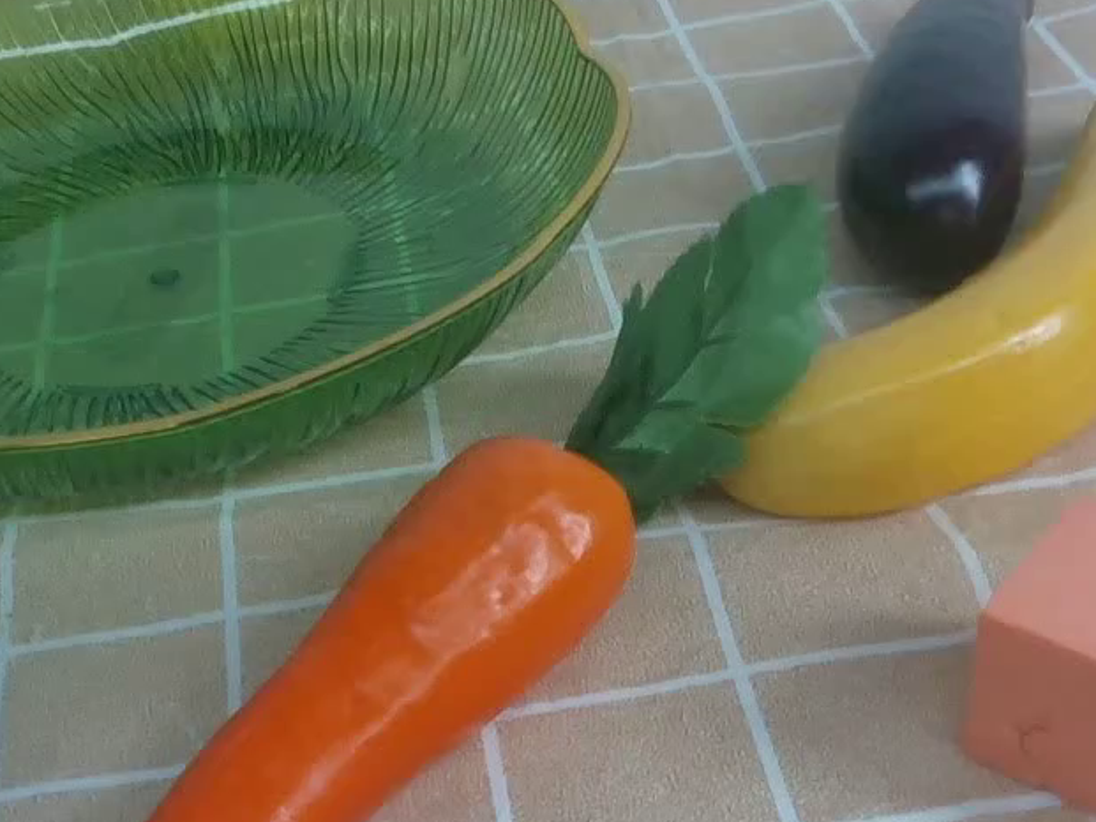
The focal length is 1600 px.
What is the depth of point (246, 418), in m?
0.329
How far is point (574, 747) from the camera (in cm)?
29.3
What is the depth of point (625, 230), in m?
0.419
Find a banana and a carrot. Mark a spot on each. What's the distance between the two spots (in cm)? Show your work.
Banana: pixel (936, 397), depth: about 30.8 cm
Carrot: pixel (489, 579), depth: about 28.5 cm
Gap in the image plane: about 9.4 cm
Depth gap = 30.8 - 28.5 = 2.3 cm
Total distance = sqrt(gap in the image plane^2 + depth gap^2) = sqrt(9.4^2 + 2.3^2) = 9.7 cm
